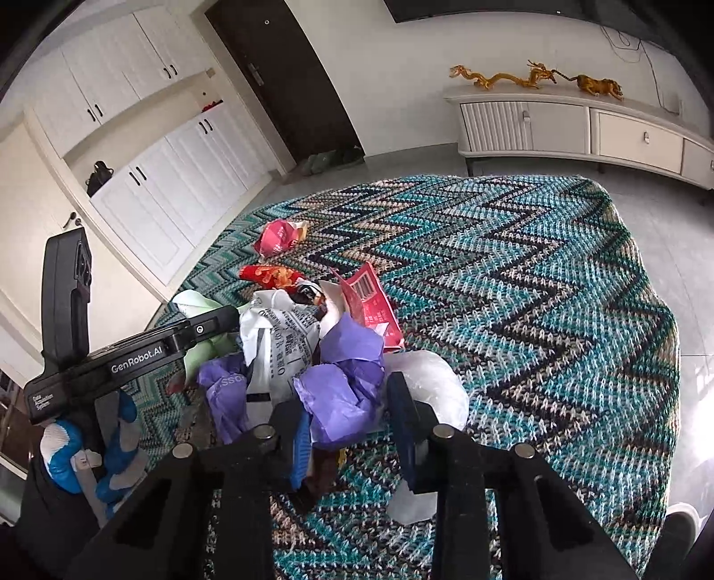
Looking at this photo, what's the depth of point (213, 295)? Reply in plain English. The camera is separated from point (213, 295) by 31.6 centimetres.
Tell me the distance between the camera and the crumpled purple paper at pixel (344, 393). Reply in plain English. The distance from the camera to the crumpled purple paper at pixel (344, 393) is 10.8 centimetres.
closer one? point (565, 192) / point (380, 395)
Reply in plain English. Of point (380, 395) and point (565, 192), the one nearer the lens is point (380, 395).
Give the 3D distance separating the crumpled purple paper at pixel (344, 393) and point (380, 395). Reply in plain English. As the crow flies, the crumpled purple paper at pixel (344, 393) to point (380, 395) is 1.6 centimetres.
